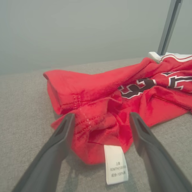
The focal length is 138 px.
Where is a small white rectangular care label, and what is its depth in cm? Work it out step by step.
Location: (115, 164)
Opposite edges: (115, 146), (117, 183)
Apparent span = √((117 − 115)² + (183 − 146)²) = 37 px
True span ≈ 3.1 cm
Distance from the camera = focal length × true span / apparent span = 138 × 3.1 / 37 = 11.6 cm
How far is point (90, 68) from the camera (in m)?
0.30
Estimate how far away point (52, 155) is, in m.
0.07
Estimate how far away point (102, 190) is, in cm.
11.8
